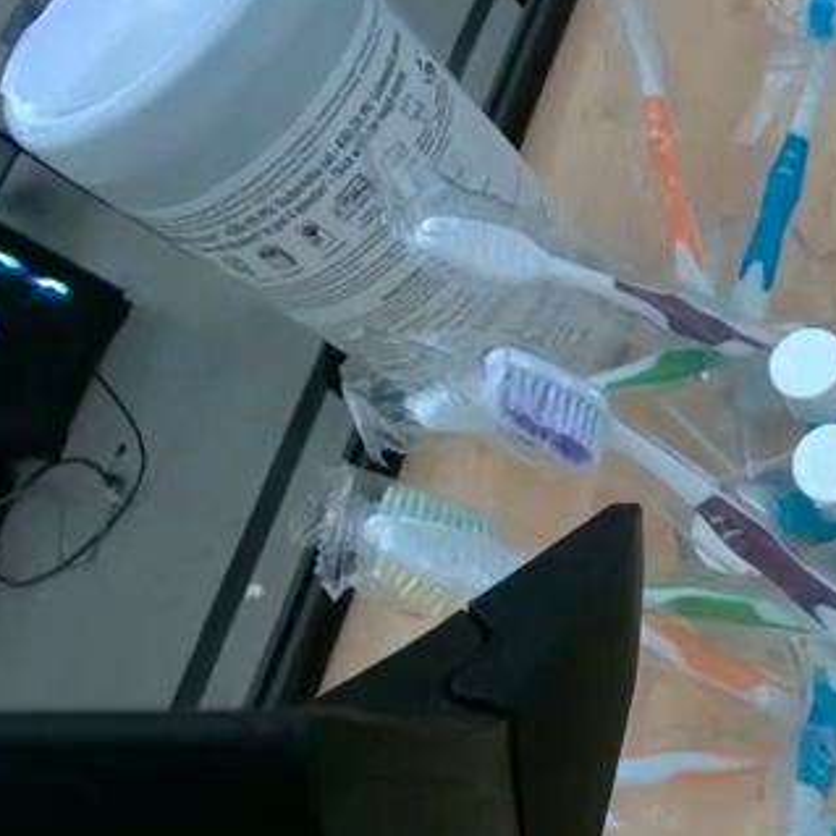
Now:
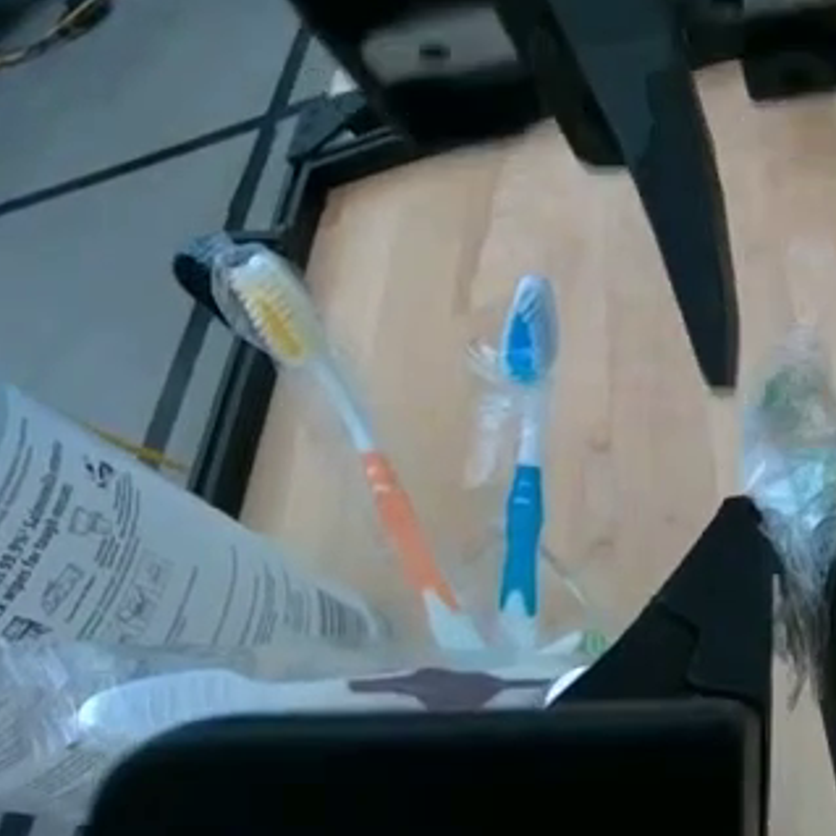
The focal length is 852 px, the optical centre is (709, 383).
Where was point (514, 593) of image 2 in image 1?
[756, 264]
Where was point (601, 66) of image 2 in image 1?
moved
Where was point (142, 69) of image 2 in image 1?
out of view
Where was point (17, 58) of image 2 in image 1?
out of view
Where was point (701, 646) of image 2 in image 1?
on the gripper
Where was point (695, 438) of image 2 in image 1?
out of view
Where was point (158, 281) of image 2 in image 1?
out of view
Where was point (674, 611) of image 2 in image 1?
on the gripper
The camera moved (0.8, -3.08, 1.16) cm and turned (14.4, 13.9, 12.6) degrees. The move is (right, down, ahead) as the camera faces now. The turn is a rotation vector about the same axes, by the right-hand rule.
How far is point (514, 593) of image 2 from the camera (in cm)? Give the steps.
Same point in image 1: (756, 264)
Lens distortion: small
Without the rotation = (756, 264) rotated by (-14.4, -13.9, -12.6) degrees = (544, 494)
Shift in y = 494 - 593 = -99 px
Pixels from centre = 494 - 383 = 111 px
Depth = (focal length · move down - pixels from centre · move ahead) / shift = (852 · (-3.08) - 111 · 1.16) / (-99) = (-2624.16 - 128.76) / (-99) = -2752.92 / (-99) = 27.8 cm
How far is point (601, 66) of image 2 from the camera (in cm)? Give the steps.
Same point in image 1: it moved, so can't triangulate
Estimated depth ≈ 13.8 cm
